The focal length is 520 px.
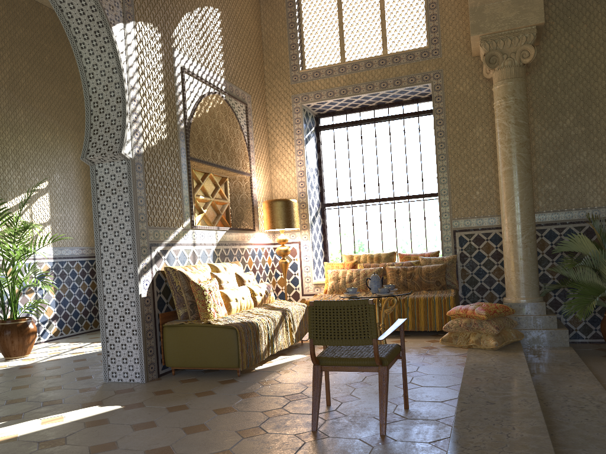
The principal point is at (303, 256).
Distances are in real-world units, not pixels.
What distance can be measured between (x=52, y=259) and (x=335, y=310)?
9737mm

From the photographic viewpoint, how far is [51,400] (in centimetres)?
661

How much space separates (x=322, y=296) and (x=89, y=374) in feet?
15.1

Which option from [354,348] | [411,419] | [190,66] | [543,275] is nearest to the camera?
[411,419]

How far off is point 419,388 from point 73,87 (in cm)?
1169

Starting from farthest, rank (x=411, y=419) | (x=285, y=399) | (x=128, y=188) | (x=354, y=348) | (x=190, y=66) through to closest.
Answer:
(x=190, y=66), (x=128, y=188), (x=285, y=399), (x=354, y=348), (x=411, y=419)

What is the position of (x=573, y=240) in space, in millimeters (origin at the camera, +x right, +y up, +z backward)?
(4584, 271, -8892)

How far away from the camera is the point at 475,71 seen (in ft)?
34.1

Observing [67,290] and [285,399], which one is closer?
[285,399]

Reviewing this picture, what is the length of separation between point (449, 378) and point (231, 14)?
26.9ft

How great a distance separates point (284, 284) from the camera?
11.0 meters

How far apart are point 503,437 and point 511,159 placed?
247 inches

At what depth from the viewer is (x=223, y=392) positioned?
6.45 metres

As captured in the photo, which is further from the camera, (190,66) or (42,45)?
(42,45)

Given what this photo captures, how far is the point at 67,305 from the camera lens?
12.7m

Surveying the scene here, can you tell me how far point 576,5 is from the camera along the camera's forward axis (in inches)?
385

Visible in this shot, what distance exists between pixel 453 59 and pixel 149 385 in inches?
331

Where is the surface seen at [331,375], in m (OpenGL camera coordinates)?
(0.39, -1.60, -7.03)

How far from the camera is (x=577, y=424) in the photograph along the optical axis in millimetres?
5128

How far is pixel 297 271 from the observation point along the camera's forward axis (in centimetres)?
1177

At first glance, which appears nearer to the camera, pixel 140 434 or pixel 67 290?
pixel 140 434

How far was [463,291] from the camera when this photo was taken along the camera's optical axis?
10584 millimetres

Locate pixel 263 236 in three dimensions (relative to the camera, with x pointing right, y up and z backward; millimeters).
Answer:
(-853, 423, -11351)
